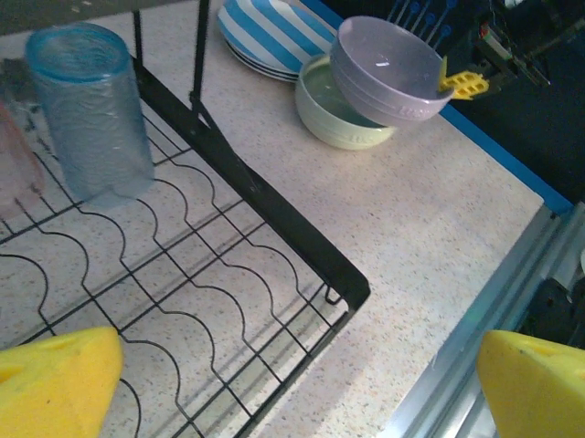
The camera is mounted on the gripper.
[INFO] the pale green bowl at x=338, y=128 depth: 18 inches.
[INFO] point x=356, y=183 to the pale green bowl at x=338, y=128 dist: 3 inches.
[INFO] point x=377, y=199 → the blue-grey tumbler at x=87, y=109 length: 14 inches.
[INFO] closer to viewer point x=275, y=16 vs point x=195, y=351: Point x=195, y=351.
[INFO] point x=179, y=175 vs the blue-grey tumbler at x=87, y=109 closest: The blue-grey tumbler at x=87, y=109.
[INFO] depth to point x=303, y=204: 17 inches.
